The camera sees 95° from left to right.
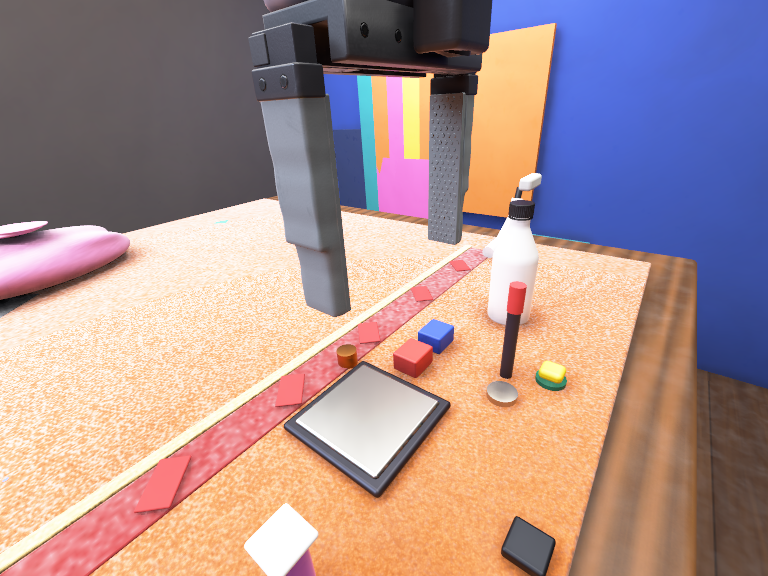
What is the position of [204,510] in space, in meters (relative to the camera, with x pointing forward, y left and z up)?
(0.322, 0.164, -0.204)

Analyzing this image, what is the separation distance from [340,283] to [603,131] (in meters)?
1.61

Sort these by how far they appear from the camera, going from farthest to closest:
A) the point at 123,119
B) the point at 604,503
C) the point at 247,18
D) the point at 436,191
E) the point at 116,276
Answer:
1. the point at 247,18
2. the point at 123,119
3. the point at 116,276
4. the point at 604,503
5. the point at 436,191

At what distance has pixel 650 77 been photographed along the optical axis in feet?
4.05

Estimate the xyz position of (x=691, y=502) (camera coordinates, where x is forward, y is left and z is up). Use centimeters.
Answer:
(31.7, -27.7, -19.4)

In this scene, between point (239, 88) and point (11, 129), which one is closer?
point (11, 129)

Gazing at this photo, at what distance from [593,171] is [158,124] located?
2.06 metres

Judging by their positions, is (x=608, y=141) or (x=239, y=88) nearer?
(x=608, y=141)

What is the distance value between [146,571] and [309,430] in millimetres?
165

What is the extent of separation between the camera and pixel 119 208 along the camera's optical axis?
1736 mm

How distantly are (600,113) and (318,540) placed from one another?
5.411 ft

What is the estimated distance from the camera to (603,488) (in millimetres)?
331

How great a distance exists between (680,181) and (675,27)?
50.2 cm

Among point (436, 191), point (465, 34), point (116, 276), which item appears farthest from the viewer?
point (116, 276)

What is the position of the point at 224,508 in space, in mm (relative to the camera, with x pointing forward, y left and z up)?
(322, 146, -202)

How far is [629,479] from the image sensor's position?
337 millimetres

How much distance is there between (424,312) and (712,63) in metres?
1.36

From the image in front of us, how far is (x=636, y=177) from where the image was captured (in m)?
1.37

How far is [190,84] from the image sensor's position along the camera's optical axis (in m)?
1.85

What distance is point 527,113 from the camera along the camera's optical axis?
1.48 metres

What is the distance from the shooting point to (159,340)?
575 mm

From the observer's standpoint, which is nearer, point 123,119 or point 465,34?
point 465,34

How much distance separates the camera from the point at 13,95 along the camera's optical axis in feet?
4.52
